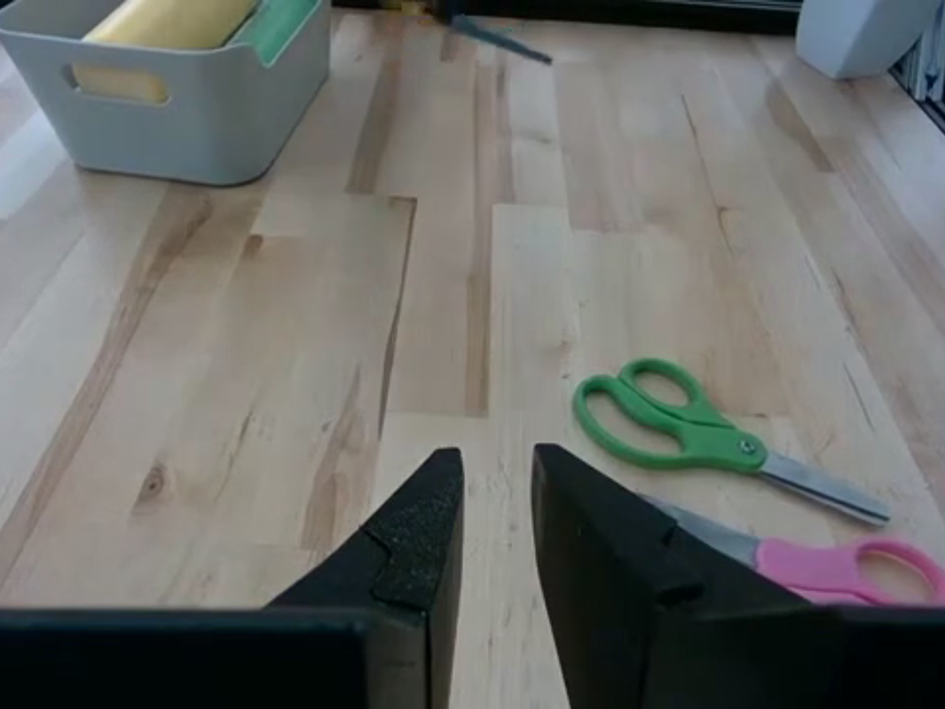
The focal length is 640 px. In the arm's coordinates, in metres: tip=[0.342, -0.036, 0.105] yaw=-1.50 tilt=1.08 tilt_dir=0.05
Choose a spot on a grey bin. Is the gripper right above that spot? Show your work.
Grey bin: at (207, 138)
Going straight down, the gripper lands at: (456, 681)
Offset right in the image ≈ -0.132 m
Offset up in the image ≈ 0.260 m
Image right, in the arm's axes = (cos(yaw), sin(yaw)) = (cos(-1.50), sin(-1.50)) = (0.071, -0.997)
Image up, in the arm's axes = (-sin(yaw), cos(yaw)) = (0.997, 0.071)
Move = offset right * image right + offset up * image up = -0.132 * (0.071, -0.997) + 0.260 * (0.997, 0.071) = (0.250, 0.150) m
Goal = tip + move = (0.342, -0.036) + (0.250, 0.150) = (0.592, 0.114) m
Length of the move = sqrt(0.250^2 + 0.150^2) = 0.292 m
Lined up (within 0.02 m)? 0.292 >= 0.02, so no
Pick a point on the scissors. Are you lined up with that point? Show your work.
Scissors: at (719, 446)
Going straight down, the gripper lands at: (456, 681)
Offset right in the image ≈ 0.108 m
Offset up in the image ≈ 0.087 m
Image right, in the arm's axes = (cos(yaw), sin(yaw)) = (cos(-1.50), sin(-1.50)) = (0.071, -0.997)
Image up, in the arm's axes = (-sin(yaw), cos(yaw)) = (0.997, 0.071)
Move = offset right * image right + offset up * image up = 0.108 * (0.071, -0.997) + 0.087 * (0.997, 0.071) = (0.094, -0.101) m
Goal = tip + move = (0.342, -0.036) + (0.094, -0.101) = (0.436, -0.137) m
Length of the move = sqrt(0.094^2 + (-0.101)^2) = 0.138 m
Lined up (within 0.02 m)? 0.138 >= 0.02, so no
